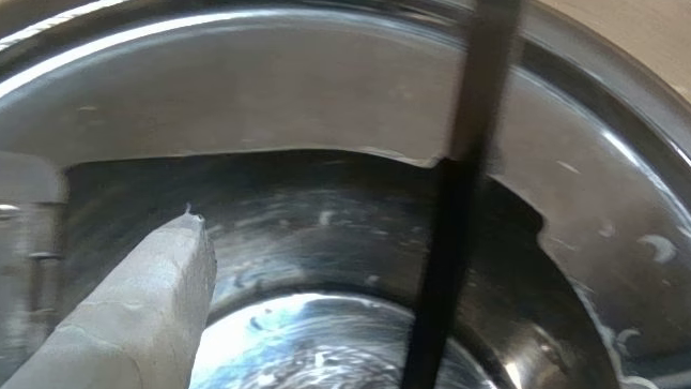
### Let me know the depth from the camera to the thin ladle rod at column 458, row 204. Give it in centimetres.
16 cm

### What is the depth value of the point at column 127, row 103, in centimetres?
18 cm

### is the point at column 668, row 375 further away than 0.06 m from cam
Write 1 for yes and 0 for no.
1

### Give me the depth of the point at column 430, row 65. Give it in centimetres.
18 cm

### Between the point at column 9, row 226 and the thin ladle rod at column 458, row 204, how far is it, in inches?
4 in

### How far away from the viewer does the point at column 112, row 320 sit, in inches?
4 in

